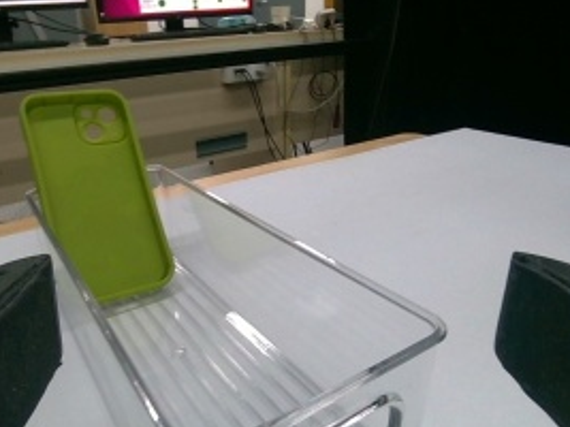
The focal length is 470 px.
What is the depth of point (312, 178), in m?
0.529
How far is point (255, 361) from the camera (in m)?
0.252
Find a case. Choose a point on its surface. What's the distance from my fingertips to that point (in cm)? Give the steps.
Where the fingertips would meet: at (266, 273), depth ≈ 11.4 cm
Case: at (97, 197), depth ≈ 32.1 cm
Forward = object depth − fingertip depth = 32.1 − 11.4 = 20.7 cm
Right of the fingertips ≈ -10.0 cm
Down from the fingertips ≈ -3.9 cm
Total distance = √(forward² + right² + down²) = √(20.7² + (-10.0)² + (-3.9)²) = 23.3 cm
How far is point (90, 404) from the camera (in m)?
0.233
